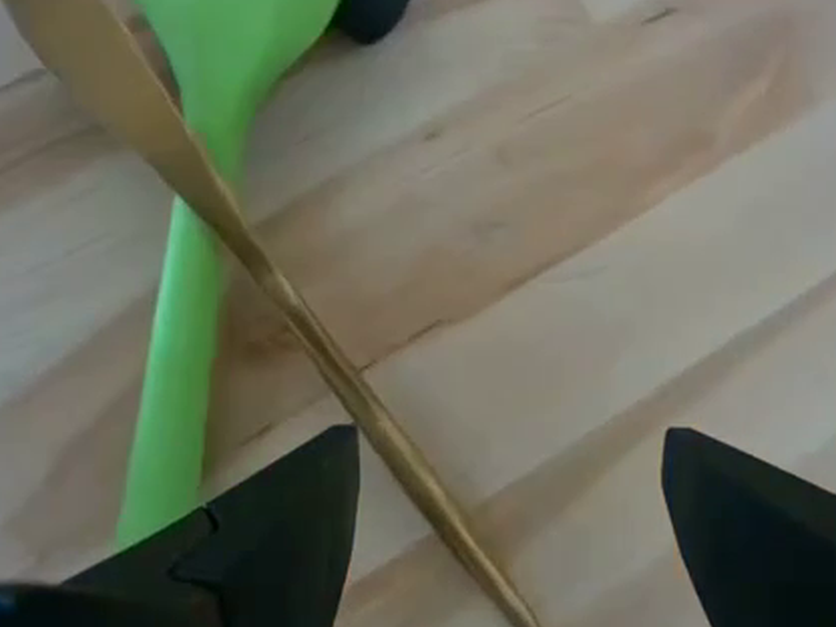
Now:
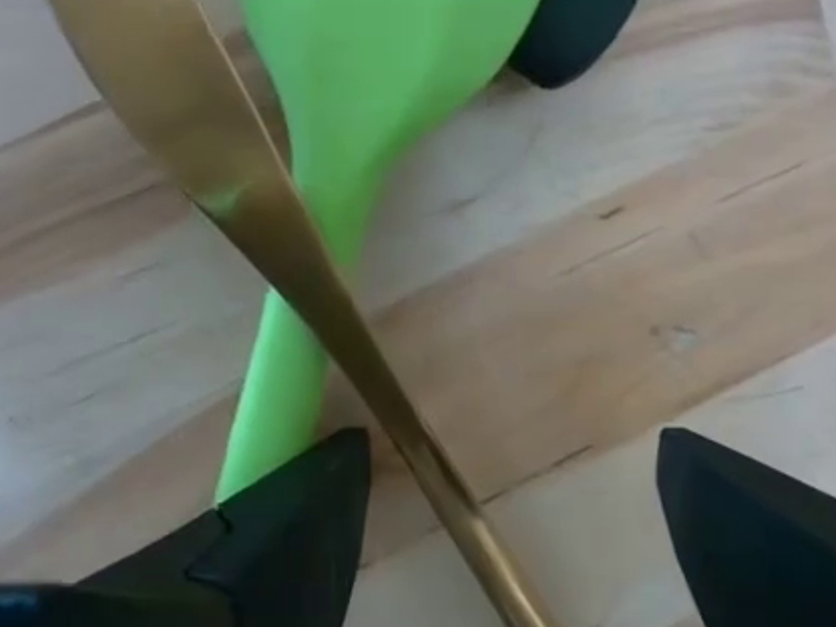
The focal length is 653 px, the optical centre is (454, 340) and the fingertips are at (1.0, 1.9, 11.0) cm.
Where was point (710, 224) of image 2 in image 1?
[511, 140]
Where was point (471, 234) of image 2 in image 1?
[324, 157]
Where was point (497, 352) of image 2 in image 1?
[356, 249]
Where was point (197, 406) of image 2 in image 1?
[123, 296]
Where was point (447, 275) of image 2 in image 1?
[310, 191]
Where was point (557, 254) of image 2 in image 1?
[393, 169]
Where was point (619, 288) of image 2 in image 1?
[446, 194]
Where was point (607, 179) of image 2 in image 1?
[424, 111]
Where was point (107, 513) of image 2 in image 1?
[62, 390]
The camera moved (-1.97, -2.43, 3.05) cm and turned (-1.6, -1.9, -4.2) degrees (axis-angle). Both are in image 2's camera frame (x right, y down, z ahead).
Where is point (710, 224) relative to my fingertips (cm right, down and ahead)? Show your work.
Match in image 1: (511, 140)
Lens distortion: small
Corrected for the turn = (511, 140) rotated by (1.6, 1.9, 4.2) degrees = (549, 125)
Disparity in x = 549 - 710 = -161 px
Pixels from centre = 549 - 454 = 95 px
Depth = (focal length · move right - pixels from centre · move ahead) / disparity = (653 · (-1.97) - 95 · 3.05) / (-161) = (-1286.41 - 289.75) / (-161) = -1576.16 / (-161) = 9.8 cm
Right of the camera = (x - centre x) · depth / focal length = (710 - 454) · 9.8 / 653 = 3.8 cm
Down from the camera = (y - centre y) · depth / focal length = (224 - 340) · 9.8 / 653 = -1.7 cm
From the fingertips = (right, down, depth) - fingertips = (3.8, -1.7, 9.8) - (1.0, 1.9, 11.0) = (2.8, -3.6, -1.2) cm
Between the fingers? no
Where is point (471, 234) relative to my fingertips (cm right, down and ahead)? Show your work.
Match in image 1: (324, 157)
Lens distortion: small
Corrected for the turn = (324, 157) rotated by (1.6, 1.9, 4.2) degrees = (360, 130)
Disparity in x = 360 - 471 = -111 px
Pixels from centre = 360 - 454 = -94 px
Depth = (focal length · move right - pixels from centre · move ahead) / disparity = (653 · (-1.97) - (-94) · 3.05) / (-111) = (-1286.41 - (-286.7)) / (-111) = -999.71 / (-111) = 9.0 cm
Right of the camera = (x - centre x) · depth / focal length = (471 - 454) · 9.0 / 653 = 0.2 cm
Down from the camera = (y - centre y) · depth / focal length = (234 - 340) · 9.0 / 653 = -1.5 cm
From the fingertips = (right, down, depth) - fingertips = (0.2, -1.5, 9.0) - (1.0, 1.9, 11.0) = (-0.8, -3.4, -2.0) cm
Between the fingers? no
